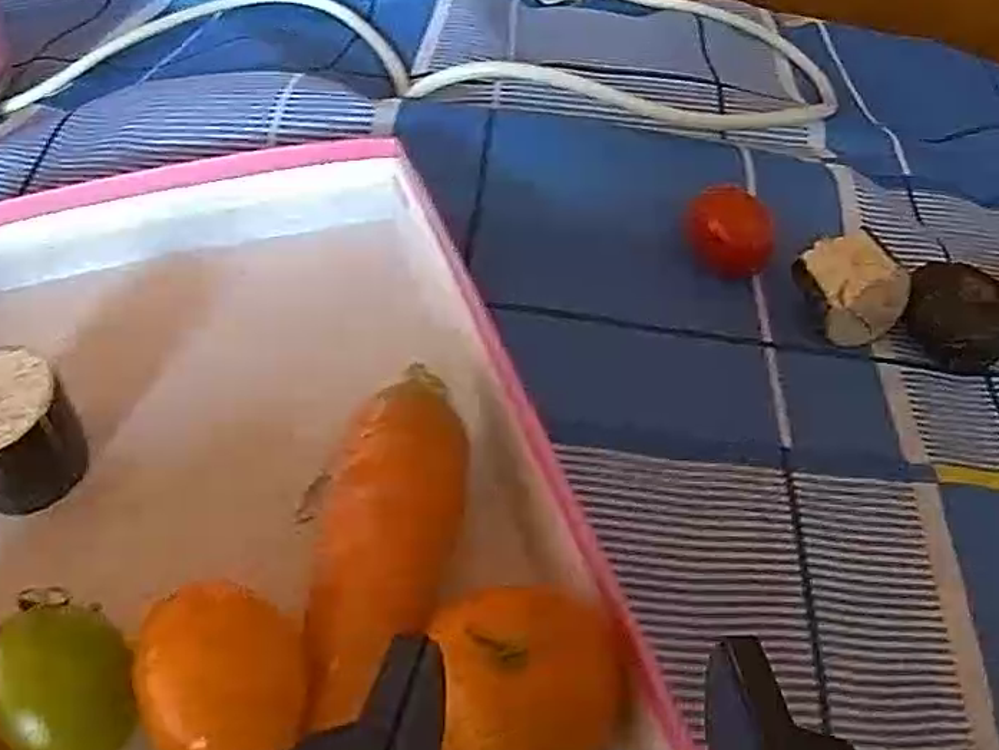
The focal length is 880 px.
**Going by the photo, to move the dark round fruit at x=962, y=317 to where the red tomato at x=730, y=231 is, would you go right or left?**
left

**If someone slid the carrot over to the beige chunk, would it travel up or down in the frame?**
up

**Find the red tomato at x=730, y=231 in the image. Is the green fruit at x=59, y=690 to the right or left of it?**
left

**Moving the beige chunk toward the green fruit at x=59, y=690: is that a move to the left or to the right in this view?**
left

**For the dark round fruit at x=962, y=317 to reach the carrot, which vertical direction in the image does it need to move?**
down

**In camera depth, does carrying the green fruit at x=59, y=690 to the dark round fruit at x=962, y=317 take it farther from the lens or closer to the lens?**
farther

**Would a 2 cm gap between the fingers be too small for the red tomato at x=730, y=231? (Y/N)**
Y

